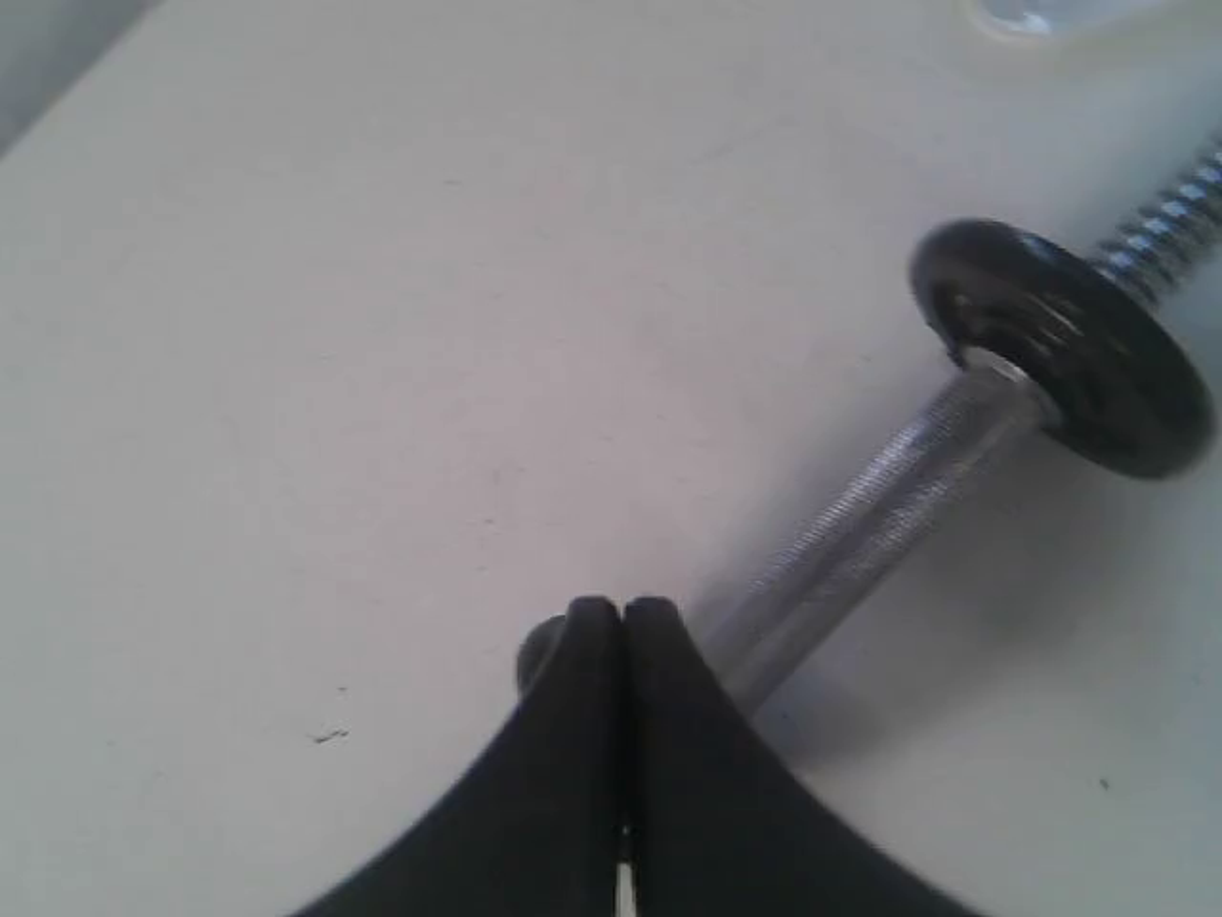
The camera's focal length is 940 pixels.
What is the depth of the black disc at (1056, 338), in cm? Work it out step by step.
Real size ≈ 8.3 cm
Endpoints: (926, 238), (1202, 450)
Apparent size = √((1202 − 926)² + (450 − 238)²) = 348 px
Distance from the camera = focal length × real size / apparent size = 940 × 8.3 / 348 = 22.4 cm
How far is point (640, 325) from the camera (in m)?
0.362
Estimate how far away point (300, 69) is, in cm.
53.0
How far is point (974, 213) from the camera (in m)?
0.327
